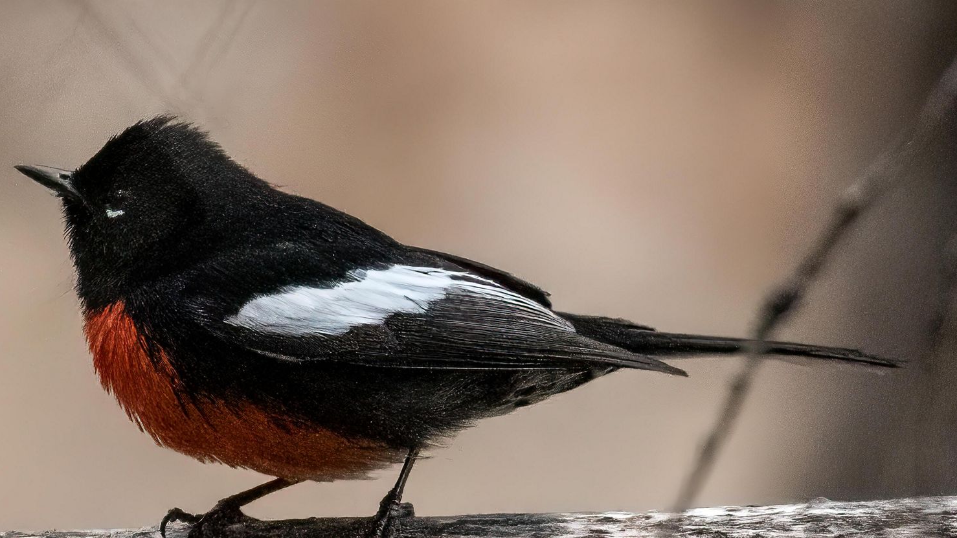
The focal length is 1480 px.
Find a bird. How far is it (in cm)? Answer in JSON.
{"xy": [314, 329], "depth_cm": 21.6}
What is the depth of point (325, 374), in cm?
21.7
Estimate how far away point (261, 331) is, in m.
0.216
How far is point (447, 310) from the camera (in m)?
0.221
